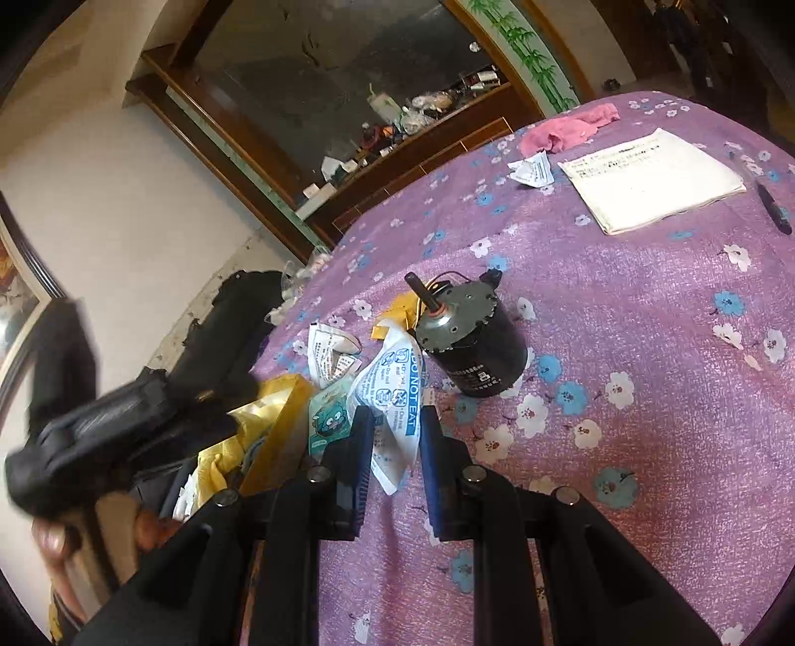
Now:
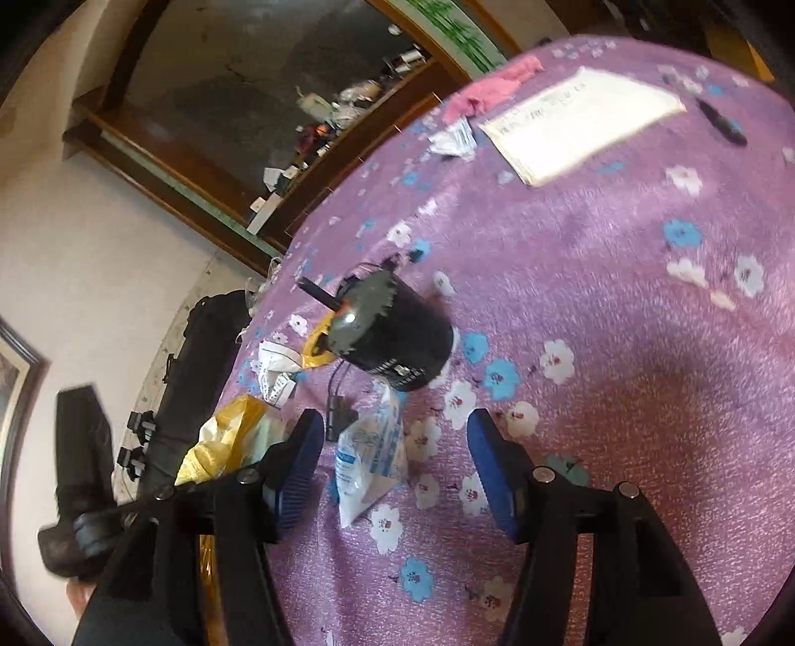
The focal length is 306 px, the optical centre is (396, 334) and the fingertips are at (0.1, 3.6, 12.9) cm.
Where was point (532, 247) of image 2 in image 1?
[605, 289]
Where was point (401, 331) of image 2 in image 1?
[489, 342]
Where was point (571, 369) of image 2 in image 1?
[631, 398]
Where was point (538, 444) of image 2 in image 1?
[599, 456]
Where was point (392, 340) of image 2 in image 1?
[482, 348]
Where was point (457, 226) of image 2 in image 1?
[536, 254]
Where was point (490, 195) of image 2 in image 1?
[568, 232]
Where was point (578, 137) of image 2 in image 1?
[652, 197]
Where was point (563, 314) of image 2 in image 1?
[630, 352]
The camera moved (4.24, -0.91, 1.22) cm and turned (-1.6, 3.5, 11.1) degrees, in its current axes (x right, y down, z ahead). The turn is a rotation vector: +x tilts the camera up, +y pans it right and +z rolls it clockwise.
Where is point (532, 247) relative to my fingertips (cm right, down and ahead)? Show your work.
Match in image 1: (605, 289)
Lens distortion: too large to triangulate
Depth ≈ 16.6 cm
Right of the camera ≈ 8.2 cm
Down from the camera ≈ -5.2 cm
Offset = (right, down, depth) - fingertips = (8.2, -5.2, 16.6) - (0.1, 3.6, 12.9) = (8.1, -8.8, 3.7) cm
Between the fingers? no
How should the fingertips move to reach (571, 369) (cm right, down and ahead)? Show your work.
Match in image 1: (631, 398)
Lens distortion: too large to triangulate
Depth ≈ 11.8 cm
Right of the camera ≈ 7.7 cm
Down from the camera ≈ 1.5 cm
Offset = (right, down, depth) - fingertips = (7.7, 1.5, 11.8) - (0.1, 3.6, 12.9) = (7.6, -2.1, -1.1) cm
Between the fingers? no
